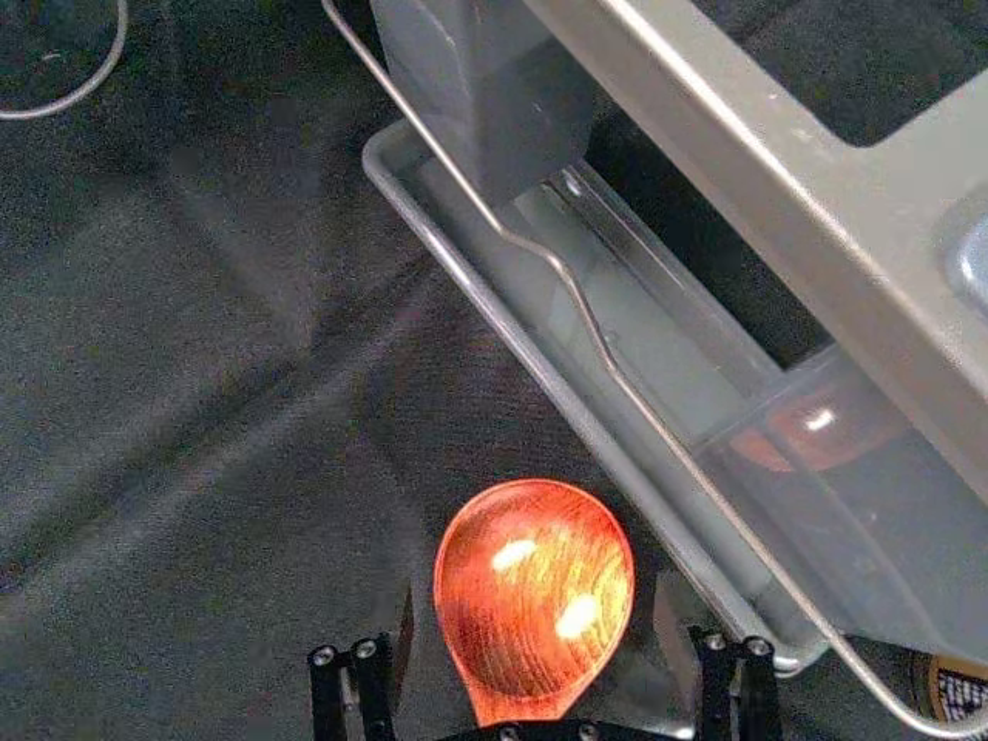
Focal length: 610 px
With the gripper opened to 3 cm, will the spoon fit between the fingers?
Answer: No
